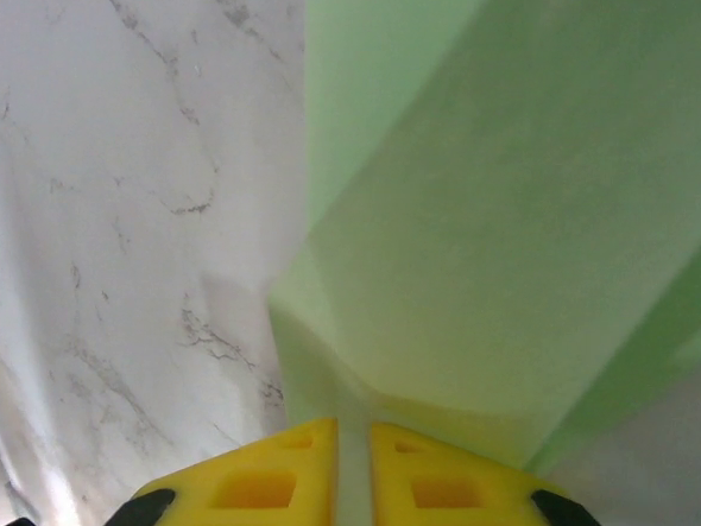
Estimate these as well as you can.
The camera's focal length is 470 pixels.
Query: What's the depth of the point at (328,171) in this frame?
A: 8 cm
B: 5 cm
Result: A
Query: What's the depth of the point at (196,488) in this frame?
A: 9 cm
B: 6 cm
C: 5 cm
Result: B
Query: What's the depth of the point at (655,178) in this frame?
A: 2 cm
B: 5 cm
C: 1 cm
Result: B
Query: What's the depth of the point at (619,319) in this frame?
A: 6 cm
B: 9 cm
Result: A
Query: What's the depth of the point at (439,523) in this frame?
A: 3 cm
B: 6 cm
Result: B
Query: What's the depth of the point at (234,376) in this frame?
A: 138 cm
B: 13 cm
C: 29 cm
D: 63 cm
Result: B
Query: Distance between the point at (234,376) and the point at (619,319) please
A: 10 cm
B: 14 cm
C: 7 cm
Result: A
